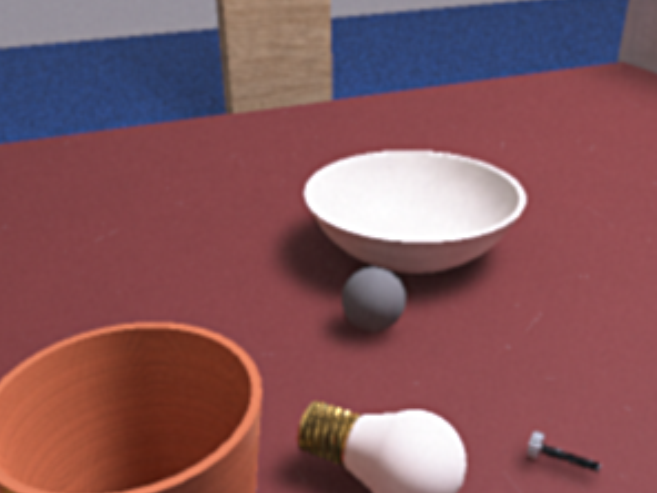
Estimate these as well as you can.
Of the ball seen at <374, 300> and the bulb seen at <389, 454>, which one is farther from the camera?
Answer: ball
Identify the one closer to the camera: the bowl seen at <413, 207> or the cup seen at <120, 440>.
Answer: cup
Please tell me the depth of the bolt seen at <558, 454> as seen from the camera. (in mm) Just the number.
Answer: 353
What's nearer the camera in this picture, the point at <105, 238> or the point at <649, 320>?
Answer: point at <649, 320>
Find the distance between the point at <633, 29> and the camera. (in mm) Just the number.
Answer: 1006
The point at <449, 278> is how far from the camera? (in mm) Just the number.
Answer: 521
